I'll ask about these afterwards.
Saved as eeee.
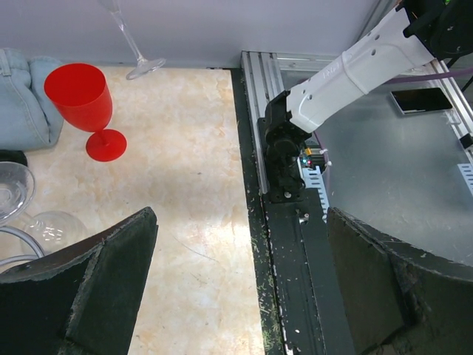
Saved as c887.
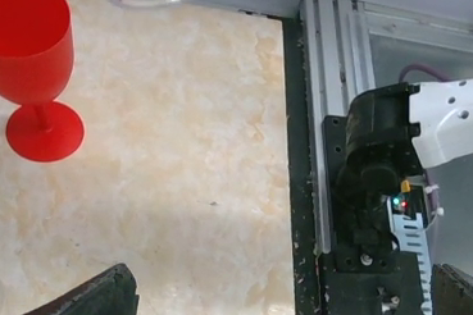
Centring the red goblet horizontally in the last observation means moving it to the right.
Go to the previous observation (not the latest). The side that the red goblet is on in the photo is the left.
